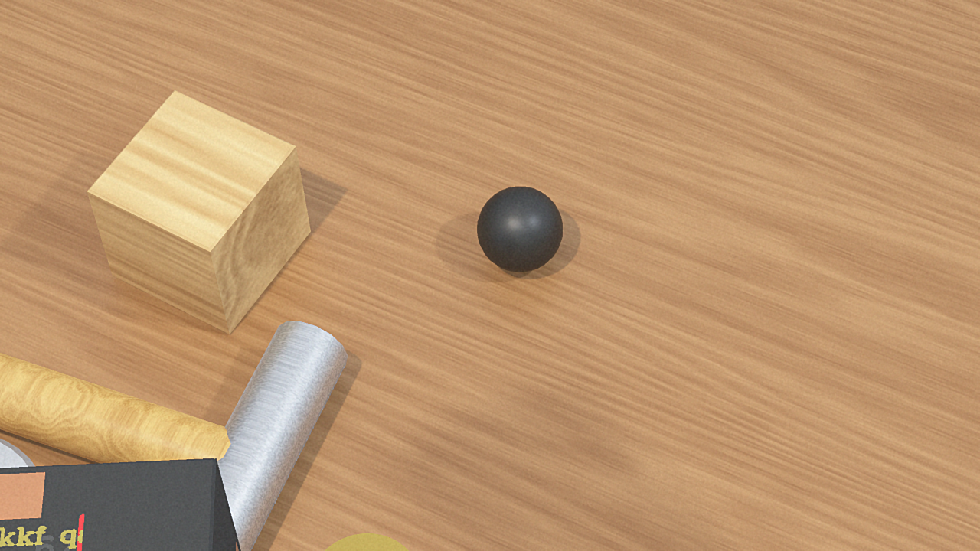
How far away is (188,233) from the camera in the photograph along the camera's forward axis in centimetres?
78.5

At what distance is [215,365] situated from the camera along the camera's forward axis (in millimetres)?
816

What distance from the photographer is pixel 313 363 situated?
30.95 inches

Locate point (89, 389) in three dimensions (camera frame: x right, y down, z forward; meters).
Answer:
(-0.136, 0.039, 0.784)

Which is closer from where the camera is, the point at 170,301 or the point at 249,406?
the point at 249,406

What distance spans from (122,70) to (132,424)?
0.18 metres

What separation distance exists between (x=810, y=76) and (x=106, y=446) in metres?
0.30

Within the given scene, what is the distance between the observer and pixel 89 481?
574mm

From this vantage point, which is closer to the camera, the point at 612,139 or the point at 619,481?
the point at 619,481

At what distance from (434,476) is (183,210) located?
0.412 ft

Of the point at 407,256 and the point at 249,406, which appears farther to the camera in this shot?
the point at 407,256

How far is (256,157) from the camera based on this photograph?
2.634 feet

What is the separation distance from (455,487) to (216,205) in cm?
12.7

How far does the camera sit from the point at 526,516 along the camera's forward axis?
77.7 centimetres

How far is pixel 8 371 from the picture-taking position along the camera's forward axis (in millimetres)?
788

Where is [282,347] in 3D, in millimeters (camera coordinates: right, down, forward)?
(-71, 25, 789)

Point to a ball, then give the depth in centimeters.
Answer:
(520, 229), 81.1 centimeters

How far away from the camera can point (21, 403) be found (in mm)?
783
